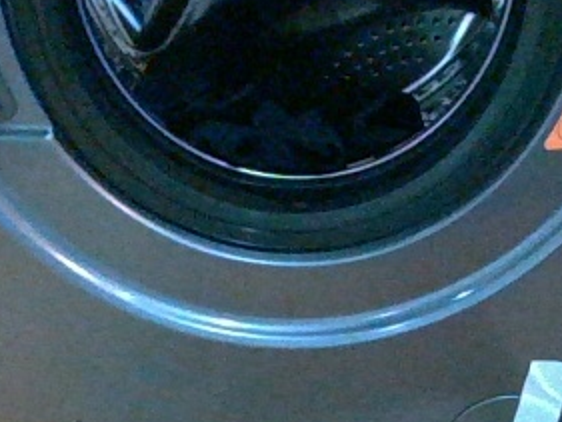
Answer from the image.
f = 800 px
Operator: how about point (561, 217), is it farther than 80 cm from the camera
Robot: No
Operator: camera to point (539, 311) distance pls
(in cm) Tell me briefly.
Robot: Point (539, 311) is at a depth of 63.8 cm.
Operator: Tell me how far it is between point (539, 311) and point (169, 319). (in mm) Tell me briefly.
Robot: As the crow flies, point (539, 311) to point (169, 319) is 300 mm.
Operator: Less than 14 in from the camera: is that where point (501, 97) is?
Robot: No
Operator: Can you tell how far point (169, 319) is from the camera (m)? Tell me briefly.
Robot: Point (169, 319) appears at a camera distance of 0.637 m.
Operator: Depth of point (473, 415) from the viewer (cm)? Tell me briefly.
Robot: The estimated depth of point (473, 415) from the camera is 70.2 cm.
